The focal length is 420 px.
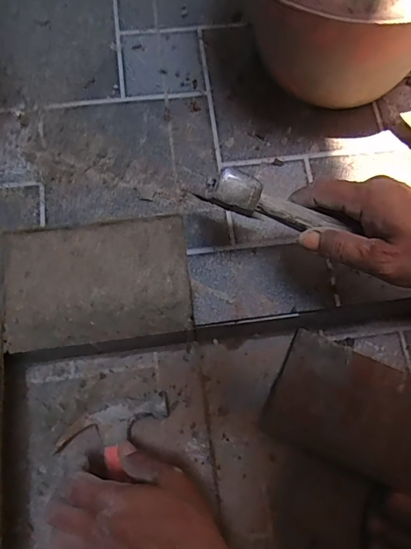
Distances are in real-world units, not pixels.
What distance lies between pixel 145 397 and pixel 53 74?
1.344 feet

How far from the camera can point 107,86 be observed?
518 millimetres

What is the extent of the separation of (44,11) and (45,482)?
0.57 m

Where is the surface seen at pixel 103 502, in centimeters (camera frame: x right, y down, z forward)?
(-8.5, 18.8, 33.8)

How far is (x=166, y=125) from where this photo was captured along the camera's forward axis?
1.657 ft

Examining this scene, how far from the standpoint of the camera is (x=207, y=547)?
0.32 meters

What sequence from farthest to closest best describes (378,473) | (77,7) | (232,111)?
1. (77,7)
2. (232,111)
3. (378,473)

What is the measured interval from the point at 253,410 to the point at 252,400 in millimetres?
12

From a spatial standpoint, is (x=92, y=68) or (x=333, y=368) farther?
(x=92, y=68)

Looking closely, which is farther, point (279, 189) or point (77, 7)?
point (77, 7)

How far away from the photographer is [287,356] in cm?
49.2

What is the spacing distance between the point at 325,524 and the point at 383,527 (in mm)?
59

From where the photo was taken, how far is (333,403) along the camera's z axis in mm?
466

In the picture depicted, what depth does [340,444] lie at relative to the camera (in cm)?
45.4

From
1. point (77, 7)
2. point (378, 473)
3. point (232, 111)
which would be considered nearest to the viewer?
point (378, 473)

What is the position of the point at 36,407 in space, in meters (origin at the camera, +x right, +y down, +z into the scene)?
(-0.194, 0.153, 0.476)

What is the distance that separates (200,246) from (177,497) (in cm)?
24.6

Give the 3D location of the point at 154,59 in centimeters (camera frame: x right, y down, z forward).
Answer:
(-6.4, -26.9, 53.4)

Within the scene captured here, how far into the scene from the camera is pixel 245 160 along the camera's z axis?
0.49 m

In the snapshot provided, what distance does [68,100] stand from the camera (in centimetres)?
51.8

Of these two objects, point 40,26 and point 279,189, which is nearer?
point 279,189

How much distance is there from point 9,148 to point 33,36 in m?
0.16

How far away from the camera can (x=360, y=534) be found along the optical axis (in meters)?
0.43
